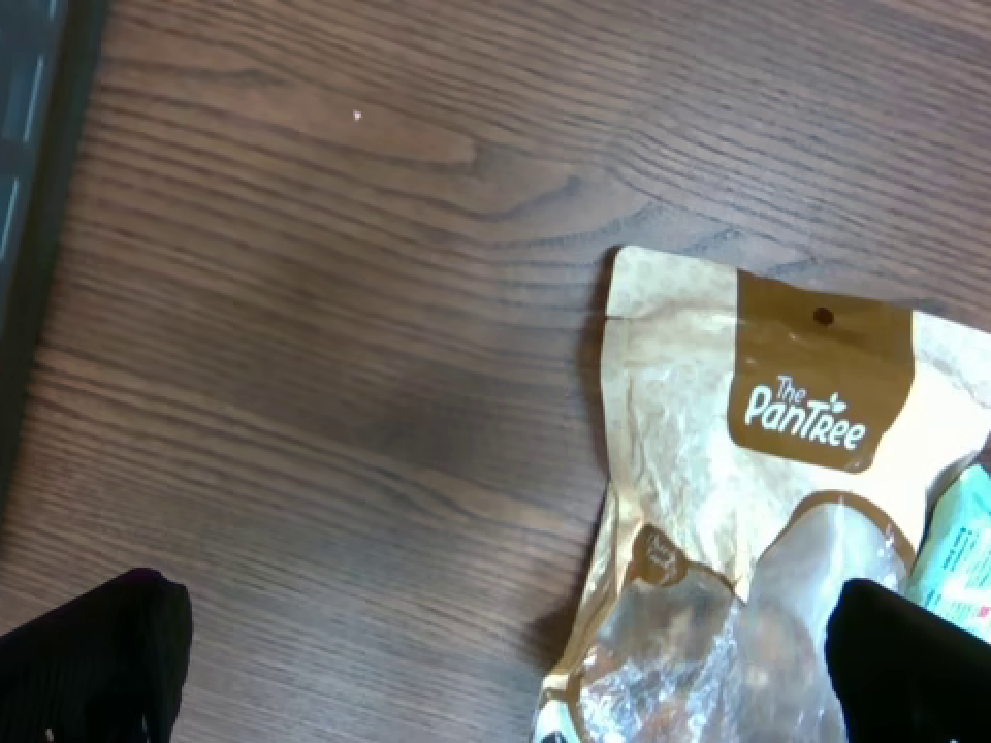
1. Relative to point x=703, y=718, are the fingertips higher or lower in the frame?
higher
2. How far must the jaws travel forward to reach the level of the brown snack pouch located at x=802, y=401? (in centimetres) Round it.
13 cm
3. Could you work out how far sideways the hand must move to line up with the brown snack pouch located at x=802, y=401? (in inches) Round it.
4 in to the right
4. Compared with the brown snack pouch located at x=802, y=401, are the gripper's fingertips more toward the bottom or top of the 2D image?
bottom
